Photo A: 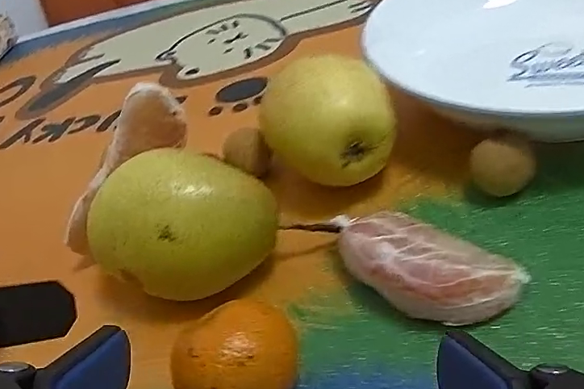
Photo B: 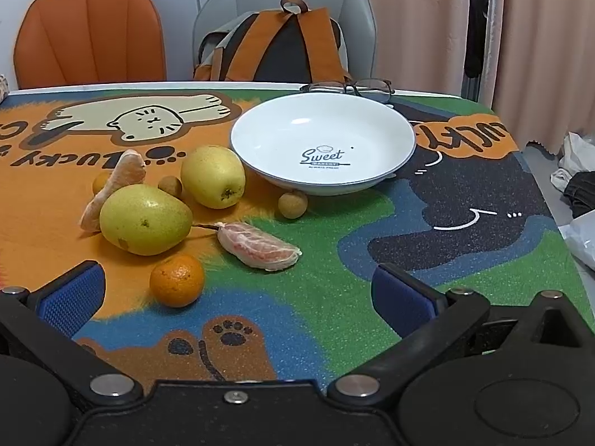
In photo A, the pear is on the left.
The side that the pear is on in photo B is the left.
